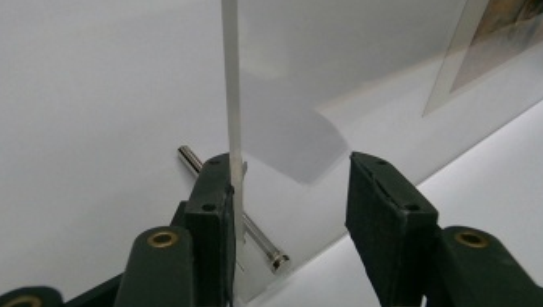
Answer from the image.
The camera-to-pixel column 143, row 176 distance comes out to 14 centimeters.
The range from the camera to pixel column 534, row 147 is 20 centimeters.
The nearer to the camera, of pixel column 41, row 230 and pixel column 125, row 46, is pixel column 41, row 230.
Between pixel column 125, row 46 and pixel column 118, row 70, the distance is 2 centimeters.
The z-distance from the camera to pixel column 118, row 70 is 18 centimeters.
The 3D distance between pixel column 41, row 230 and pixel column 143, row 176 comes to 4 centimeters.
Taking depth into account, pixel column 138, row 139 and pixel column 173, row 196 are 3 centimeters apart.
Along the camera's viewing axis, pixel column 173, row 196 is 14 centimeters out.
